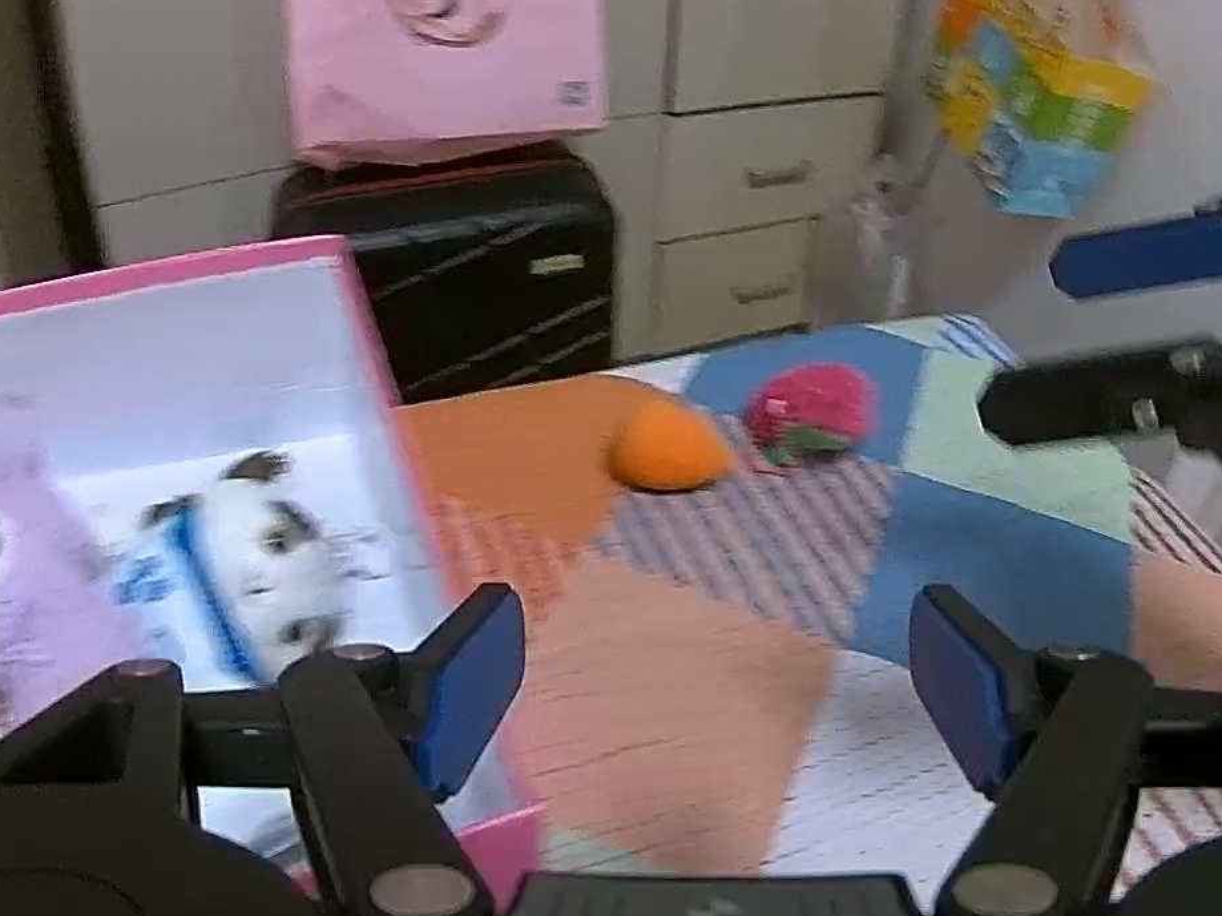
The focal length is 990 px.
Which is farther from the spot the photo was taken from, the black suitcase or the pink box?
The black suitcase.
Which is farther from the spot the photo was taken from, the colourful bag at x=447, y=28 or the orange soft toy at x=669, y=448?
The colourful bag.
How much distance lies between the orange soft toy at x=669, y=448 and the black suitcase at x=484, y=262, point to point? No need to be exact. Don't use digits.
Fifty-seven centimetres.
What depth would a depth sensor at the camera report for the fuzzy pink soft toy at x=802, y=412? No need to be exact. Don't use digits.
Forty-six centimetres.
